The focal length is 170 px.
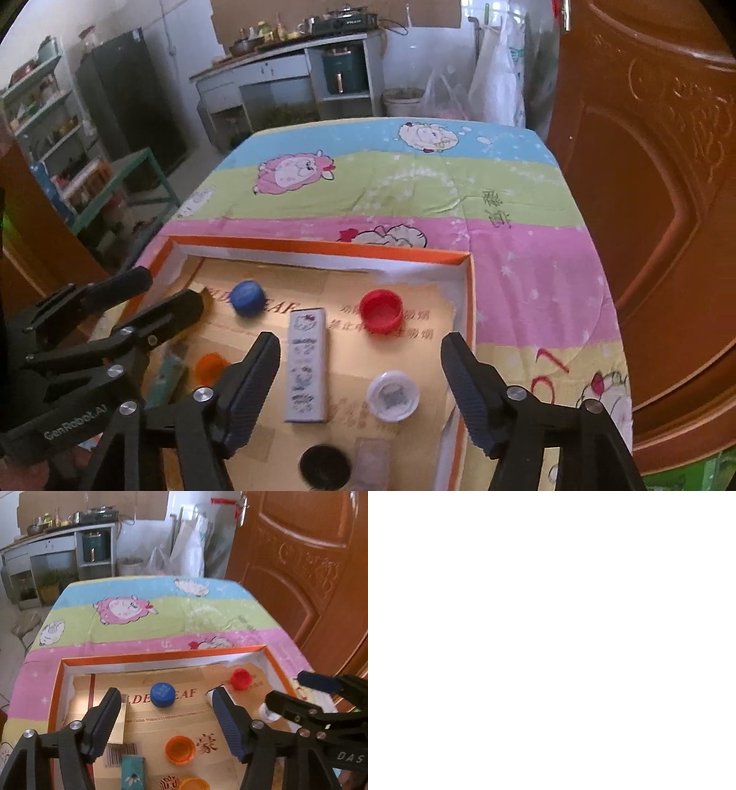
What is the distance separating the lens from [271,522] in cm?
56.2

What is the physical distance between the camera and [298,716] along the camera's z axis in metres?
0.100

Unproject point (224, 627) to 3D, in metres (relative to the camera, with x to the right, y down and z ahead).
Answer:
(0.080, -0.026, 0.335)

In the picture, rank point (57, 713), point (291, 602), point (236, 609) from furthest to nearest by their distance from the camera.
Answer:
1. point (291, 602)
2. point (236, 609)
3. point (57, 713)

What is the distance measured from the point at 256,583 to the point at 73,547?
1422mm

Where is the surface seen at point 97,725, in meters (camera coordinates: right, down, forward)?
(-0.042, 0.042, 0.070)

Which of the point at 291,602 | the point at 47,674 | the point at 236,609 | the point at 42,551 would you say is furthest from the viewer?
the point at 42,551

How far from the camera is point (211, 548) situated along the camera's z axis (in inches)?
55.52

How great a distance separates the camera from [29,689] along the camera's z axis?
0.519 ft

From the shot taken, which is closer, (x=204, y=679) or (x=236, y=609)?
(x=204, y=679)

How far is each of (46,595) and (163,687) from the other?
177.7 cm

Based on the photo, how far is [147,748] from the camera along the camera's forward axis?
14.8 centimetres

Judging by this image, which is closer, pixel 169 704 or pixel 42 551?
pixel 169 704

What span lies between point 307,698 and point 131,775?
0.288 m

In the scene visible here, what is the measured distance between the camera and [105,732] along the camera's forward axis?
0.244 ft

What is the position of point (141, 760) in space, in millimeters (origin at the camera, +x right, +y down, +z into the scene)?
(-36, 110, 127)

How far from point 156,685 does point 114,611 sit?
0.199 meters

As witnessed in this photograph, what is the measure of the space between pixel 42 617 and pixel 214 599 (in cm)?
158.3

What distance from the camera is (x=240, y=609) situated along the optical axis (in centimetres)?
40.7

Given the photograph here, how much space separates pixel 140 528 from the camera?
1.515m

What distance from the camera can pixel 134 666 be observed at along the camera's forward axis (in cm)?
21.3

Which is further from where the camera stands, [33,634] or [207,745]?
[33,634]

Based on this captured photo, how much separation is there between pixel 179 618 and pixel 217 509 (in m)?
1.727
